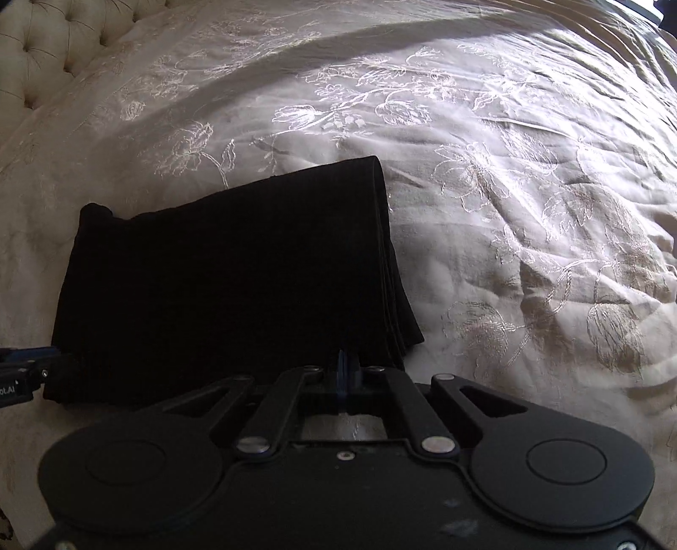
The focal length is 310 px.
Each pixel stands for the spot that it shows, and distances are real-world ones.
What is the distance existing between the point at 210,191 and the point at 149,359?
0.535 ft

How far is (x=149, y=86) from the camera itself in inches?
16.42

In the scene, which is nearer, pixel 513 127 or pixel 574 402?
pixel 574 402

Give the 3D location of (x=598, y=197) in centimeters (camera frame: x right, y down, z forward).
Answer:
(24.1, -7.7, 22.6)

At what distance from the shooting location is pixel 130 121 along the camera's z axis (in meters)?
0.38

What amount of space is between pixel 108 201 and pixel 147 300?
19.5 cm

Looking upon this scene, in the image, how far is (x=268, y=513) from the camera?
3.8cm

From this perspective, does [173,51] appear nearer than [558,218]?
No

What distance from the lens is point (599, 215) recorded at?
0.22m

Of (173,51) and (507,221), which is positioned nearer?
(507,221)

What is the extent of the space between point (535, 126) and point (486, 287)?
217mm

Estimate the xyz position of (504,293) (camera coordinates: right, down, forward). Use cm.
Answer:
(11.0, 1.1, 20.4)

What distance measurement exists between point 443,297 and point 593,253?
0.476 ft

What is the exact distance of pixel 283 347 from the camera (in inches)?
6.35

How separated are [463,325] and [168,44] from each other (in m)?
0.79

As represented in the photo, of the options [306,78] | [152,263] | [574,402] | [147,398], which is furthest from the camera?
[306,78]

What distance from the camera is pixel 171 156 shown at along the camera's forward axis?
31.2 centimetres

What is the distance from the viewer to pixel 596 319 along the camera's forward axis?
18.3 centimetres

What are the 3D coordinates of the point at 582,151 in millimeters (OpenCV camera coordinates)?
(255, -139, 254)

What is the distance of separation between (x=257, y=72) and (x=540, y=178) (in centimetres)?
41.0

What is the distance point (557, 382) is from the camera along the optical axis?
0.549 feet

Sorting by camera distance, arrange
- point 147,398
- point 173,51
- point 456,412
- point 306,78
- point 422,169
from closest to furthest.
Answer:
point 456,412 → point 147,398 → point 422,169 → point 306,78 → point 173,51

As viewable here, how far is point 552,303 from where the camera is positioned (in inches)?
7.67
